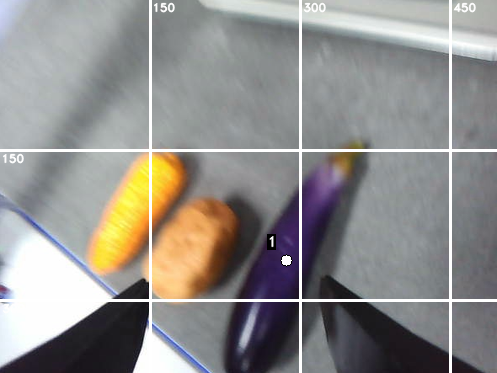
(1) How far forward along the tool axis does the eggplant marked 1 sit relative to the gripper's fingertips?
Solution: Counting only the direction the gripper points, the eggplant marked 1 is ahead of the jaw tips by 137 millimeters.
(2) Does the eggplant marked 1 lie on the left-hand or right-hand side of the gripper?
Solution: Relative to the end effector, the eggplant marked 1 falls on the right.
